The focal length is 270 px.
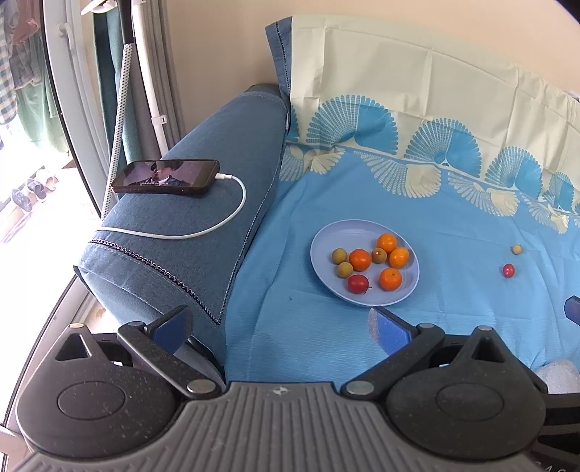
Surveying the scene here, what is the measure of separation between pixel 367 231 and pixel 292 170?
0.266 metres

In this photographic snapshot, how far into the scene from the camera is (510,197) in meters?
0.598

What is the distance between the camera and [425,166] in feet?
2.145

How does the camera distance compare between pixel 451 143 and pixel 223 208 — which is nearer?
pixel 223 208

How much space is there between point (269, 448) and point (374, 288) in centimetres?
40.4

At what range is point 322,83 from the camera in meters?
0.617

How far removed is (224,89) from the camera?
2.842ft

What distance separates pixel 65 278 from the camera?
0.802 metres

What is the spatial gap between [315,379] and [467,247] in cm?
42.9

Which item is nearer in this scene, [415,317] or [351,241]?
[415,317]

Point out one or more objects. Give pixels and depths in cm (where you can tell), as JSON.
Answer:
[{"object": "loose longan", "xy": [517, 249]}, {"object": "light blue plate", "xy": [326, 240], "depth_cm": 47.9}, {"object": "phone", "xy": [165, 177], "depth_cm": 34.2}, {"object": "blue sofa armrest", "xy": [203, 203], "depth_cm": 33.9}, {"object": "loose red tomato", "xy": [508, 269], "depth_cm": 41.4}]

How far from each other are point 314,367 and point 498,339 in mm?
290

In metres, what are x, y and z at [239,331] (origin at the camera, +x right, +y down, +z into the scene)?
(-0.062, 0.125, 0.364)

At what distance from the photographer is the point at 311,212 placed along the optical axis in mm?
546

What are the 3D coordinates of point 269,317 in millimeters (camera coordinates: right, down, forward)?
(-19, 107, 375)

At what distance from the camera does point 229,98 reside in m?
0.890

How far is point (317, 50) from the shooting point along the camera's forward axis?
57.9cm

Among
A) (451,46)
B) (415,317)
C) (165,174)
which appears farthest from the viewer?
(451,46)
